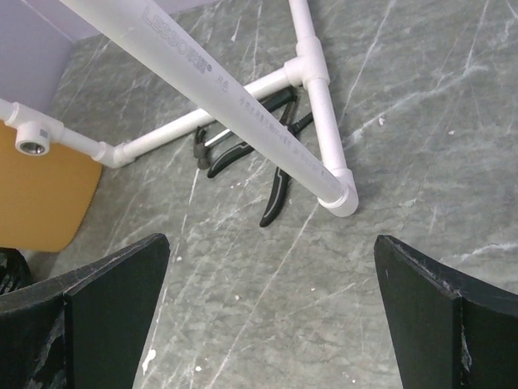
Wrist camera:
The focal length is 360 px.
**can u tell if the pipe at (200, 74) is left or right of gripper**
Left

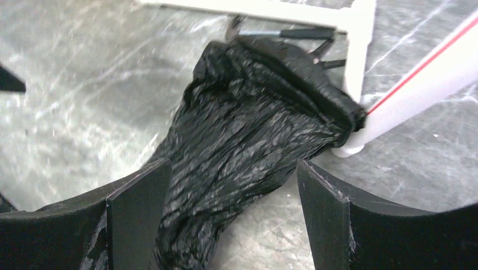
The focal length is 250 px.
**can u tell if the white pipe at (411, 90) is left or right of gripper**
Right

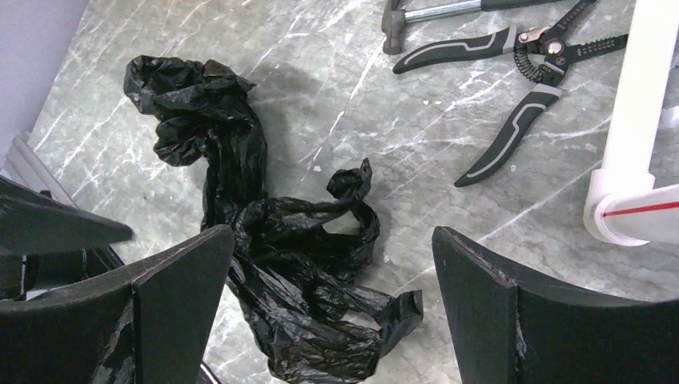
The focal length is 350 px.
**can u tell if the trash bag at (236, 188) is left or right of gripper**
Left

